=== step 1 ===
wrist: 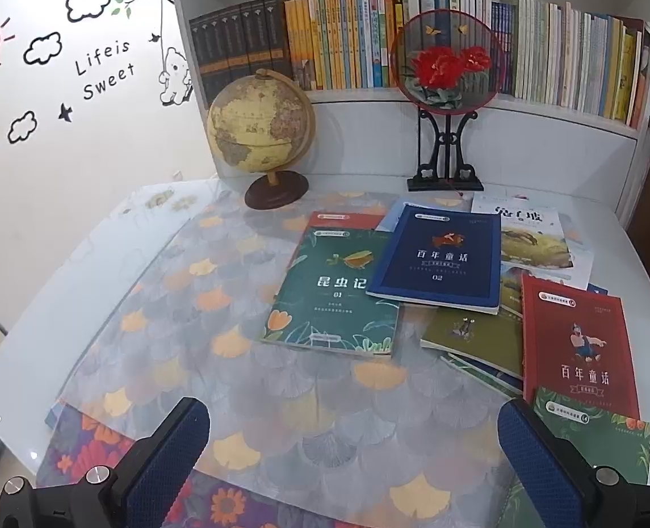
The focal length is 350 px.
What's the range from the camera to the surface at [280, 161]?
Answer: 622 mm
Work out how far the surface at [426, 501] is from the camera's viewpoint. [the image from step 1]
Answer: 249 mm
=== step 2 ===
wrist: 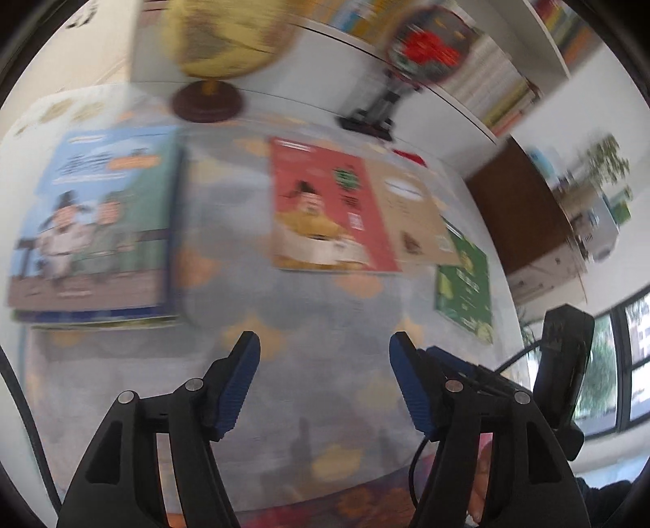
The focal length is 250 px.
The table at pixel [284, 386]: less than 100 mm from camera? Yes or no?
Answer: No
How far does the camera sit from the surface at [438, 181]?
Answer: 558 mm
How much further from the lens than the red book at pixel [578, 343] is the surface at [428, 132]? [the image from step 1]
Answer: 325 mm
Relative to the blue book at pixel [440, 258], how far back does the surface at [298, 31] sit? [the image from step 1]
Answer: 158 mm
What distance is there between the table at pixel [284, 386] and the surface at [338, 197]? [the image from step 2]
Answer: 250 mm
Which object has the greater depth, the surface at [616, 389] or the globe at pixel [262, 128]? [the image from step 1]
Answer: The globe at pixel [262, 128]
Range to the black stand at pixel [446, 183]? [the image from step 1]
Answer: 654 mm
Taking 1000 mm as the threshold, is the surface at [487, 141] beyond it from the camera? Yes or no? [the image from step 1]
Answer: No
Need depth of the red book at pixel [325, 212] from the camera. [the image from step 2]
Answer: 316 mm
